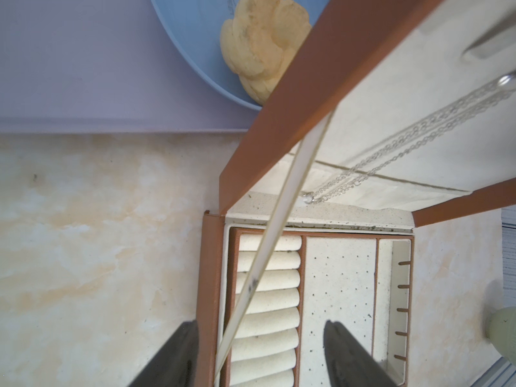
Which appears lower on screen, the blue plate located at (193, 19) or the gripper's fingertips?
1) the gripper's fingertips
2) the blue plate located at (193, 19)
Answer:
1)
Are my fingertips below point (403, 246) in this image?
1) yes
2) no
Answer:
1)
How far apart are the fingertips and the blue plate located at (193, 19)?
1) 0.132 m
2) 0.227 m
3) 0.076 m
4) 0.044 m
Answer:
2)
